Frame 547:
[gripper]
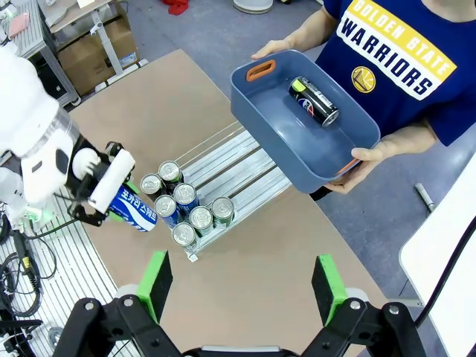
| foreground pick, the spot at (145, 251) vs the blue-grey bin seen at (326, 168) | The blue-grey bin seen at (326, 168) |
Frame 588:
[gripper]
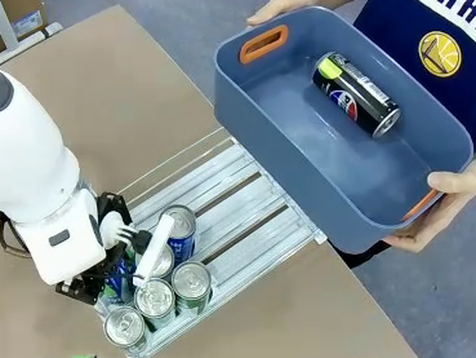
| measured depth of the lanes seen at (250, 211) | 77.6 cm |
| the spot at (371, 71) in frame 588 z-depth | 58.5 cm |
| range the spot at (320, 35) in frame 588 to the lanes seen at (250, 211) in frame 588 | 31.2 cm |
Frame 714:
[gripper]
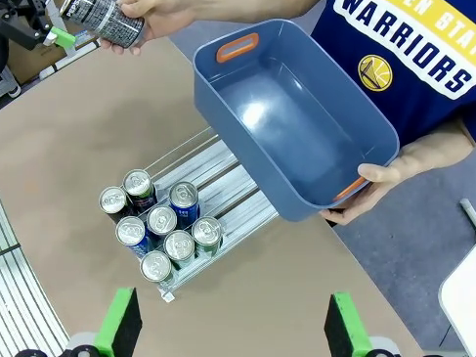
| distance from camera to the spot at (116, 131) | 80.7 cm |
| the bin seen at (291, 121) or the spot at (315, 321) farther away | The spot at (315, 321) |
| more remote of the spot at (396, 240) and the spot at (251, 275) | The spot at (396, 240) |
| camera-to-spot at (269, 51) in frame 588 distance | 60.0 cm |
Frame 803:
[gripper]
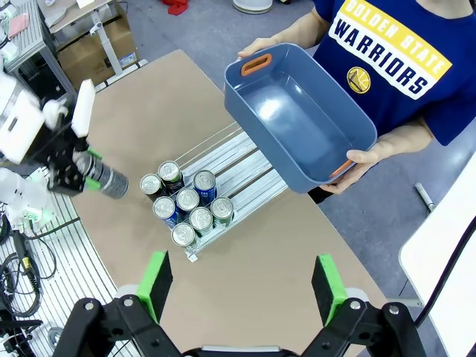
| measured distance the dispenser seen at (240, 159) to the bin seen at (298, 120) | 26.4 cm |
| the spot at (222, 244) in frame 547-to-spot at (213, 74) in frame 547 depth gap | 124.0 cm |
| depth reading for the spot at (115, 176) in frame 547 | 28.9 cm |
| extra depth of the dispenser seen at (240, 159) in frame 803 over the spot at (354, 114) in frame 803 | 29.7 cm |
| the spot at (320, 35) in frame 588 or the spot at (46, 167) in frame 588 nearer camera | The spot at (46, 167) in frame 588 |
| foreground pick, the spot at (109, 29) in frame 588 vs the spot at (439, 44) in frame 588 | The spot at (439, 44) in frame 588 |
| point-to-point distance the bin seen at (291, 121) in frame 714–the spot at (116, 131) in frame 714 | 44.8 cm |
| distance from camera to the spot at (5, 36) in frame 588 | 179.3 cm |
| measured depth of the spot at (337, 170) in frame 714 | 53.8 cm |
